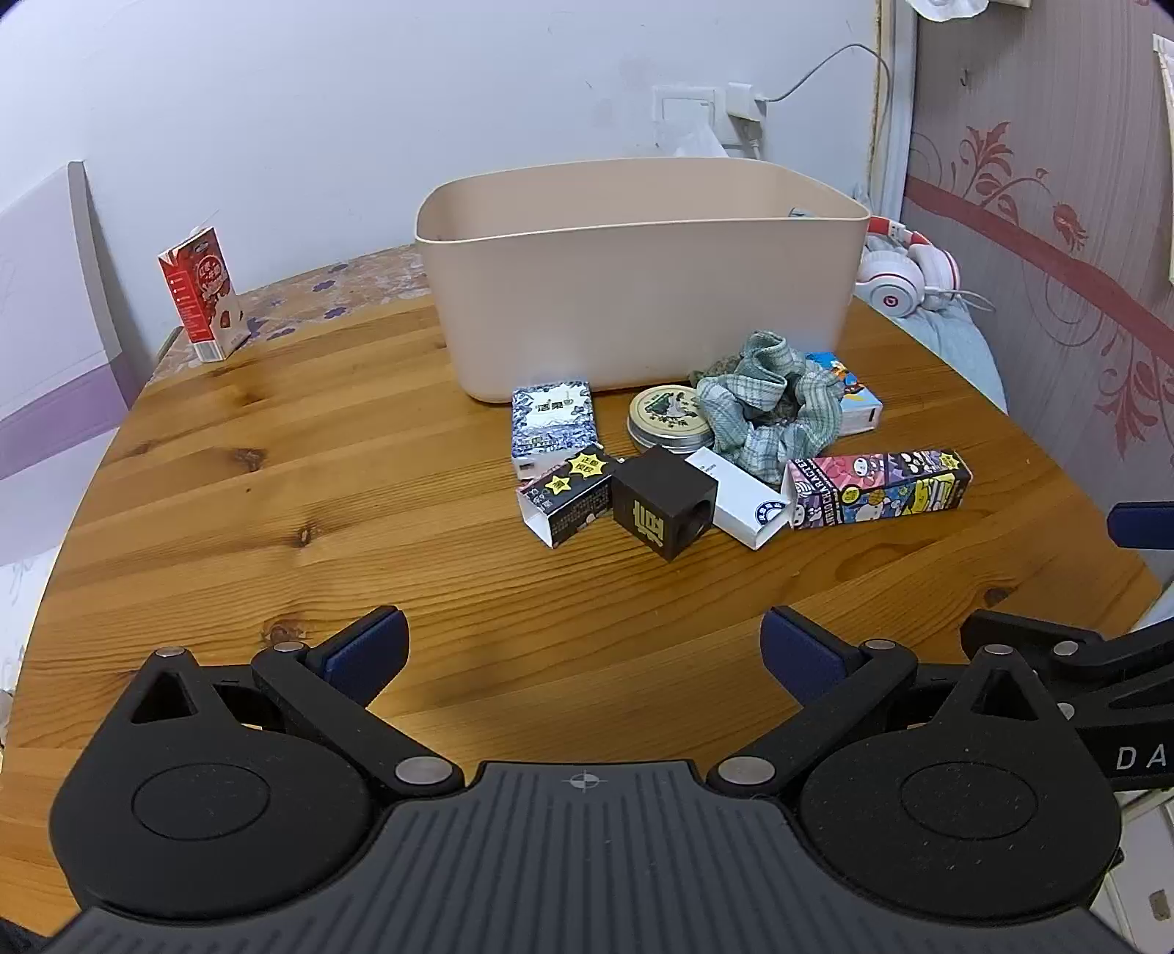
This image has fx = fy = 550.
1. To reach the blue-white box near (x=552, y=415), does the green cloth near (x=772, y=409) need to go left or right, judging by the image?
left
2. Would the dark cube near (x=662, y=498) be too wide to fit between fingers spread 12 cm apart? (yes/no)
no
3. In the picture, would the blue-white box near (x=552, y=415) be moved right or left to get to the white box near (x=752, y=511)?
right
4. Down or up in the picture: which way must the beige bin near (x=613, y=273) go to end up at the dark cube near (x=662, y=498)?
down
